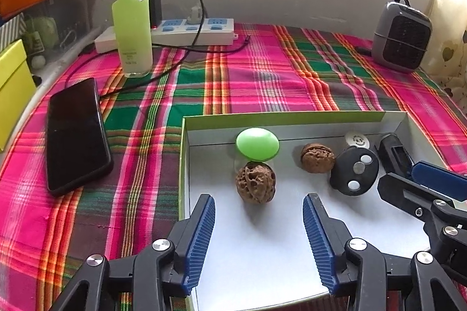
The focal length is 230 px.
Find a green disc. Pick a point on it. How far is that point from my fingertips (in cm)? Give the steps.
Where the fingertips would meet: pixel (258, 200), depth ≈ 13.1 cm
Green disc: pixel (257, 143), depth ≈ 17.4 cm
Forward = object depth − fingertip depth = 17.4 − 13.1 = 4.3 cm
Right of the fingertips ≈ 0.0 cm
Down from the fingertips ≈ -3.2 cm
Distance = √(forward² + right² + down²) = √(4.3² + 0.0² + (-3.2)²) = 5.4 cm
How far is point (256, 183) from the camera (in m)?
0.159
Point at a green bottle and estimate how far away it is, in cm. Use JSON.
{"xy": [131, 8], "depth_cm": 21.2}
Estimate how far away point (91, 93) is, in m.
0.221
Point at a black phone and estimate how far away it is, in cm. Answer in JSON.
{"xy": [78, 153], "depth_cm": 17.0}
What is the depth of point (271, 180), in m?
0.161
